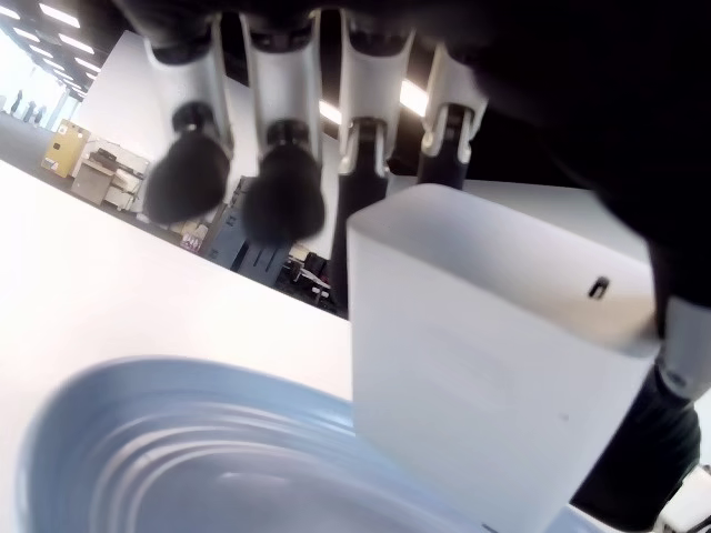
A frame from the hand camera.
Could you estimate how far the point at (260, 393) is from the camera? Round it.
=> 16 centimeters.
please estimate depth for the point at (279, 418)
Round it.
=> 17 centimeters.
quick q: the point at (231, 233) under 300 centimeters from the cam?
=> No.
